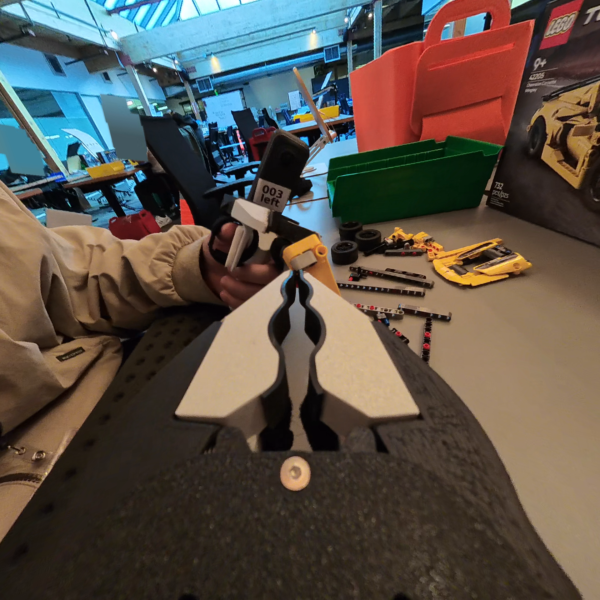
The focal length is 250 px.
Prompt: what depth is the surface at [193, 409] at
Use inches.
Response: 2.6 in

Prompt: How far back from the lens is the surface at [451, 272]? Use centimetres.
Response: 32.9 cm

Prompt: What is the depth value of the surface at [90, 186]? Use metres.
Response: 3.003 m

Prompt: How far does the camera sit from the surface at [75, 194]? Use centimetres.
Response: 358.0 cm

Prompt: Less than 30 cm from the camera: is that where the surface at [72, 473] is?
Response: yes

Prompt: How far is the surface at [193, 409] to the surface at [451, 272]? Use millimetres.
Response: 353 mm

